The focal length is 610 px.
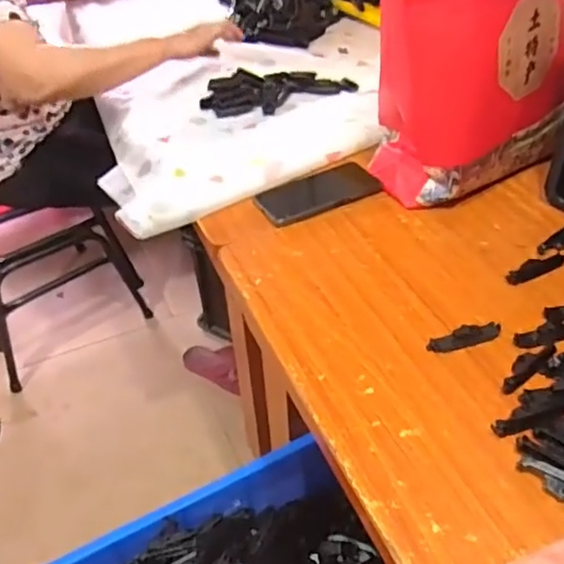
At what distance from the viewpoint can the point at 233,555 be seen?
803 mm

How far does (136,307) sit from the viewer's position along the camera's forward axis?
148.7cm

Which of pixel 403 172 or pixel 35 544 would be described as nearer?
pixel 403 172

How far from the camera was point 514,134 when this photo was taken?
30.77 inches

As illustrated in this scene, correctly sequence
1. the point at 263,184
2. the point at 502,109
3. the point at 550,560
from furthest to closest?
the point at 263,184
the point at 502,109
the point at 550,560

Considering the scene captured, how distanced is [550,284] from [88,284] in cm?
122.8

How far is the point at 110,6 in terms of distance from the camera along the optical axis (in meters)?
1.415

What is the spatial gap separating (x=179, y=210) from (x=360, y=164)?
269 millimetres

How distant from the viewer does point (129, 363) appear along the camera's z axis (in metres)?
1.364

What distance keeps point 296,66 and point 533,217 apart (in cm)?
56.0

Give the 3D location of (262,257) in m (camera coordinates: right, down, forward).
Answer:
(-0.023, -0.029, 0.732)

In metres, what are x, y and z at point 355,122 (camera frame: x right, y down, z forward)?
(0.116, -0.249, 0.951)

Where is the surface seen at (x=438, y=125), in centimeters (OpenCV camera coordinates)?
(18.9, -18.9, 73.3)

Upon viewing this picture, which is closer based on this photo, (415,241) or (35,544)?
(415,241)

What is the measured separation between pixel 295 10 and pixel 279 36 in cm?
7.2

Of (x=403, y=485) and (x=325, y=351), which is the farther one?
(x=325, y=351)

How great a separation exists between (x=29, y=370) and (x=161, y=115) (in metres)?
0.709

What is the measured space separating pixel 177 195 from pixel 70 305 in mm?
863

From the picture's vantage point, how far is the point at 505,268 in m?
0.703

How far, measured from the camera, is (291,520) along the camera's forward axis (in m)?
0.874

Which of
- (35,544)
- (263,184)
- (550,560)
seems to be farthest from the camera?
(35,544)

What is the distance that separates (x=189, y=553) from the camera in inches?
31.79

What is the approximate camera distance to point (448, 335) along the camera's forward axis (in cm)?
62.7
